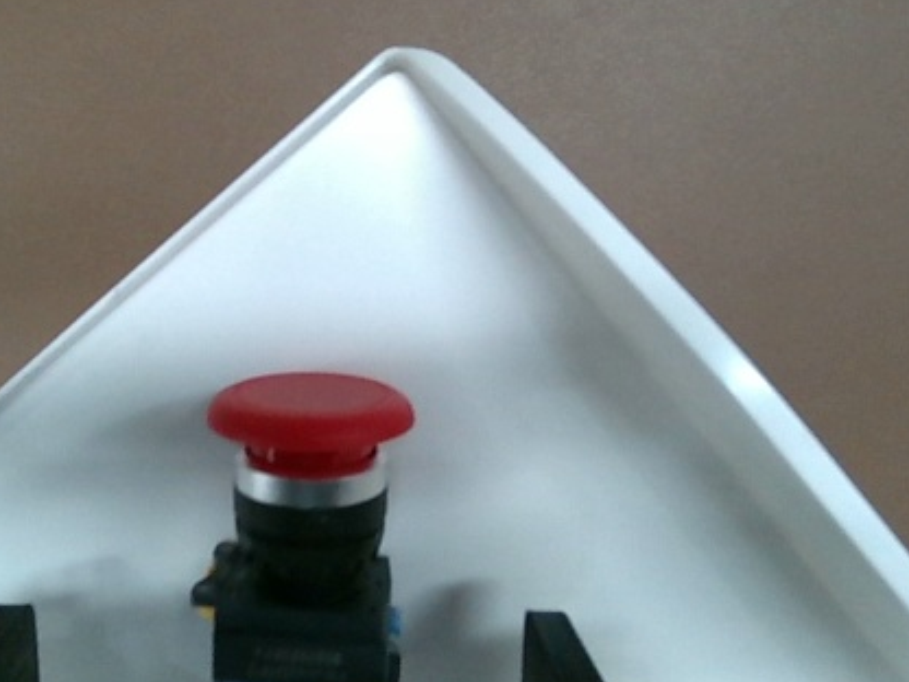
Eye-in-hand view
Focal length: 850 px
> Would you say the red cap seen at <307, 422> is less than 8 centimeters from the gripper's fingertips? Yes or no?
yes
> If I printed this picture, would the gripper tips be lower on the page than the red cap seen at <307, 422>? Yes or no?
yes
